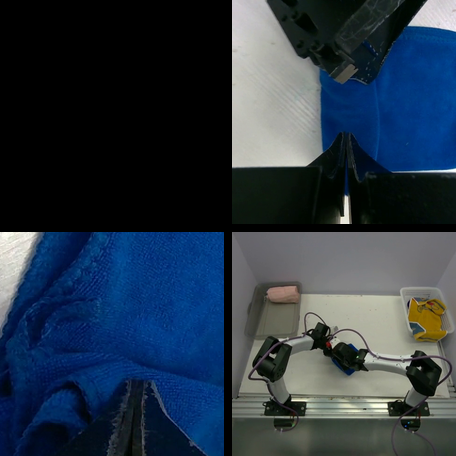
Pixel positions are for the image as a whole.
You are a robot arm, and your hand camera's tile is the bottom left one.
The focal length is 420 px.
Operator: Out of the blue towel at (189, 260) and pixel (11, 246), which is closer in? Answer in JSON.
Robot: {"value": "pixel (11, 246)"}
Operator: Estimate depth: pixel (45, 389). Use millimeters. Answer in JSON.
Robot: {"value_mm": 136}
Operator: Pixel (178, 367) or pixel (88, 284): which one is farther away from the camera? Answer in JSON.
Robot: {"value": "pixel (178, 367)"}
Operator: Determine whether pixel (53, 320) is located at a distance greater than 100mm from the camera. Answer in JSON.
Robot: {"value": true}
